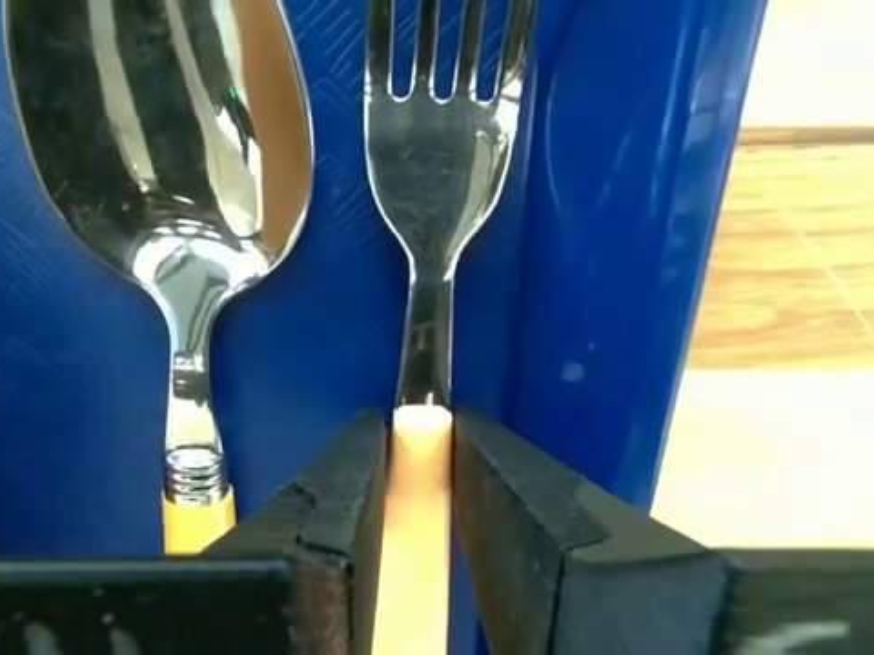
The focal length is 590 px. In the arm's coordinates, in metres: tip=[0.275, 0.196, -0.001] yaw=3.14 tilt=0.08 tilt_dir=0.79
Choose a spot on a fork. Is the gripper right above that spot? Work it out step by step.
Fork: at (437, 137)
Where the gripper would land: (417, 429)
Error right in the picture ~ 0.001 m
Error up in the picture ~ 0.051 m
Picture right, in the arm's axes = (cos(yaw), sin(yaw)) = (cos(3.14), sin(3.14)) = (-1.000, 0.002)
Picture up, in the arm's axes = (-sin(yaw), cos(yaw)) = (-0.002, -1.000)
Move = error right * picture right + error up * picture up = 0.001 * (-1.000, 0.002) + 0.051 * (-0.002, -1.000) = (-0.001, -0.051) m
New position = tip + move = (0.275, 0.196) + (-0.001, -0.051) = (0.274, 0.145) m
Distance to move = sqrt((-0.001)**2 + (-0.051)**2) = 0.051 m
Lined up (within 0.02 m)? 0.051 >= 0.02, so no
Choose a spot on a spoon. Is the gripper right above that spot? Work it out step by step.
Spoon: at (159, 84)
Where the gripper would land: (417, 429)
Error right in the picture ~ -0.041 m
Error up in the picture ~ 0.059 m
Picture right, in the arm's axes = (cos(yaw), sin(yaw)) = (cos(3.14), sin(3.14)) = (-1.000, 0.002)
Picture up, in the arm's axes = (-sin(yaw), cos(yaw)) = (-0.002, -1.000)
Move = error right * picture right + error up * picture up = -0.041 * (-1.000, 0.002) + 0.059 * (-0.002, -1.000) = (0.041, -0.059) m
New position = tip + move = (0.275, 0.196) + (0.041, -0.059) = (0.316, 0.137) m
Distance to move = sqrt(0.041**2 + (-0.059)**2) = 0.072 m
Lined up (within 0.02 m)? 0.072 >= 0.02, so no
